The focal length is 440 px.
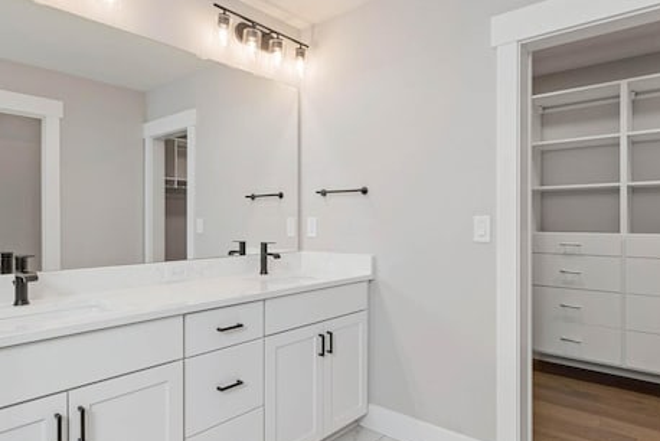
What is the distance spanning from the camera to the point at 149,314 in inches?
57.3

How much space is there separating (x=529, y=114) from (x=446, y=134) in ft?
1.24

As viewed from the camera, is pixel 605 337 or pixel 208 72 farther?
pixel 605 337

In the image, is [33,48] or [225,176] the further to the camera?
[225,176]

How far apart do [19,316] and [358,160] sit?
1.67 meters

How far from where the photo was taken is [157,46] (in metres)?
2.03

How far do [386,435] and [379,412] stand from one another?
0.38 ft

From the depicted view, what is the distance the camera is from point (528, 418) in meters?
2.01

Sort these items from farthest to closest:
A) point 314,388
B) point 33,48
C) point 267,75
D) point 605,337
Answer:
point 605,337 → point 267,75 → point 314,388 → point 33,48

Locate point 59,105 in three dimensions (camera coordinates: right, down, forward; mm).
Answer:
(-1090, -463, 1785)

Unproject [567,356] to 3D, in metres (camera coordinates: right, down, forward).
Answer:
(1.77, 1.01, 3.28)

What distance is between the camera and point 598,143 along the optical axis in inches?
132

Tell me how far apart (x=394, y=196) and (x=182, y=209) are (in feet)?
3.55

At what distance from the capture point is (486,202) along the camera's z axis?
201cm

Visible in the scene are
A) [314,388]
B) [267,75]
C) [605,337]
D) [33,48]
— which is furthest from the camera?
[605,337]

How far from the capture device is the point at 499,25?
194 cm

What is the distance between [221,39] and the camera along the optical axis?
2.27m

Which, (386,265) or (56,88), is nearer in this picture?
(56,88)

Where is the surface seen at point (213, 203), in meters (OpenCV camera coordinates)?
(-0.61, -0.09, 2.33)

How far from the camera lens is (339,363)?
87.8 inches

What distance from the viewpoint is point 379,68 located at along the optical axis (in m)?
2.37

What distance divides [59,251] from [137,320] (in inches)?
23.2

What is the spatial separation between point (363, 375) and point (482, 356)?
660 millimetres
